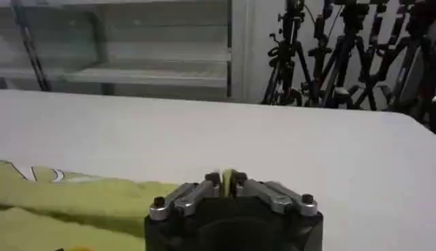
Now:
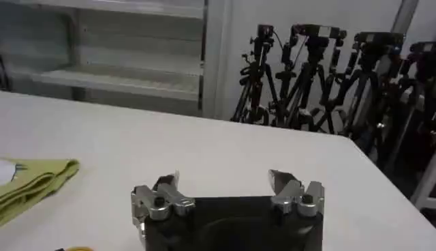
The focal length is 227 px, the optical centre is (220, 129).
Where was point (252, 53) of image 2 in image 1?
[281, 31]
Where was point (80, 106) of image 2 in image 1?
[112, 101]
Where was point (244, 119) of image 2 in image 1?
[276, 103]
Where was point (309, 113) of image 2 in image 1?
[347, 91]
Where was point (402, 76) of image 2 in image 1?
out of view
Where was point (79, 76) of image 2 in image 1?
[108, 72]
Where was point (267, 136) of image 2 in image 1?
[309, 119]
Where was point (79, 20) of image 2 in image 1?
[104, 17]
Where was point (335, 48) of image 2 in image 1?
[376, 15]
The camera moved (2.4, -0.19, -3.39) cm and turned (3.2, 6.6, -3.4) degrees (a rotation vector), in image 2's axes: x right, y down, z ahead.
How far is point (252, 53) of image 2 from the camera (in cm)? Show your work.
Same point in image 1: (281, 31)
Lens distortion: small
Corrected for the turn = (281, 31) rotated by (-3.2, -6.6, 3.4) degrees = (258, 51)
Shift in x = 258 - 252 = 6 px, too small to triangulate
Depth by eye ≈ 115.7 cm
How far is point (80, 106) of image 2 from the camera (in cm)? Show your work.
Same point in image 1: (112, 101)
Lens distortion: small
Corrected for the turn = (112, 101) rotated by (-3.2, -6.6, 3.4) degrees = (80, 105)
Shift in y = 105 - 106 = -1 px, too small to triangulate
Depth by eye ≈ 63.1 cm
